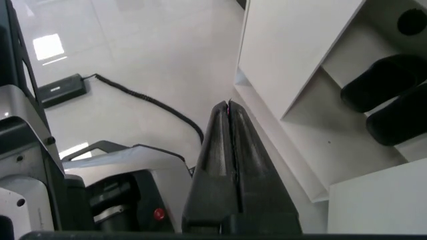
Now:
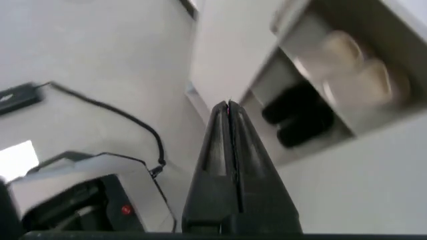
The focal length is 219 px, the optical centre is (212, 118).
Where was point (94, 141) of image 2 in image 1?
[133, 135]
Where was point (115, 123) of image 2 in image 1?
[156, 116]
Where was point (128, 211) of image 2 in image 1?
[161, 216]
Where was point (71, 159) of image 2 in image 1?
[104, 149]
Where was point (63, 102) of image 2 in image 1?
[106, 94]
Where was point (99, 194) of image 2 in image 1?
[131, 192]
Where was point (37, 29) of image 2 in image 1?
[89, 25]
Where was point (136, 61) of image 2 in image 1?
[180, 52]
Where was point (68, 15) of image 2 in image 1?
[117, 12]
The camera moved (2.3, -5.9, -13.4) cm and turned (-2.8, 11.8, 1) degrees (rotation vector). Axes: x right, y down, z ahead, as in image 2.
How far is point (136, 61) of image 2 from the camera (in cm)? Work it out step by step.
Match in image 1: (180, 52)
Lens distortion: small
With the camera's turn undone = (180, 52) rotated by (2.8, -11.8, -1) degrees = (129, 37)
Parallax in y = 37 - 61 = -24 px
Pixels from centre = 37 - 118 = -81 px
Depth = (focal length × move down - pixels from centre × move ahead) / parallax = (219 × (-5.9) - (-81) × (-13.4)) / (-24) = (-1292.1 - 1085.4) / (-24) = -2377.5 / (-24) = 99.1 cm
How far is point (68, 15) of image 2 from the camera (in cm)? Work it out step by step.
Match in image 1: (117, 12)
Lens distortion: small
With the camera's turn undone = (117, 12) rotated by (2.8, -11.8, -1) degrees = (51, -14)
Parallax in y = -14 - 15 = -29 px
Pixels from centre = -14 - 118 = -132 px
Depth = (focal length × move down - pixels from centre × move ahead) / parallax = (219 × (-5.9) - (-132) × (-13.4)) / (-29) = (-1292.1 - 1768.8) / (-29) = -3060.9 / (-29) = 105.5 cm
